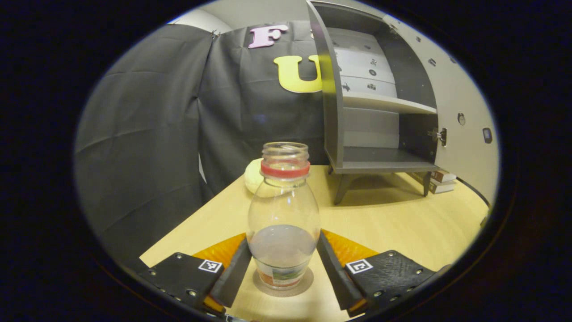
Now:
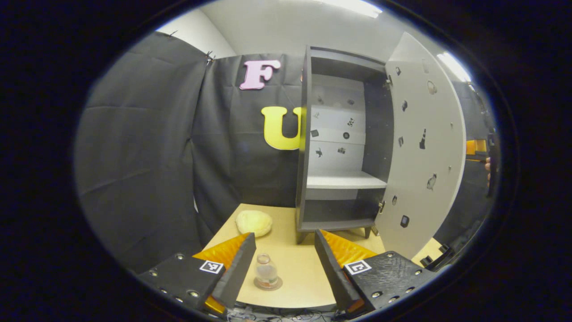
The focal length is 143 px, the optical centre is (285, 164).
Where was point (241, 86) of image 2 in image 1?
[250, 46]
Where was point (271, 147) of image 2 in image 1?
[289, 91]
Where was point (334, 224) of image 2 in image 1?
[385, 164]
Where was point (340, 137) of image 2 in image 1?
[367, 74]
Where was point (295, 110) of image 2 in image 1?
[310, 57]
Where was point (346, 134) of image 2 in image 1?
[372, 71]
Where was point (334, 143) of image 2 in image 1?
[362, 78]
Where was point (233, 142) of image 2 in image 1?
[245, 92]
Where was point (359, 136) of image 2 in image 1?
[386, 75]
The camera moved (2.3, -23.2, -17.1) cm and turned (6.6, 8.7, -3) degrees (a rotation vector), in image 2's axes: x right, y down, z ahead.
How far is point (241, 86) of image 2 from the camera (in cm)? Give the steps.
In image 1: (250, 46)
Lens distortion: too large to triangulate
Depth by eye ≈ 82.4 cm
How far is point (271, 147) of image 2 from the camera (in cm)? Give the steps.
In image 1: (289, 91)
Lens distortion: too large to triangulate
Depth by eye ≈ 87.3 cm
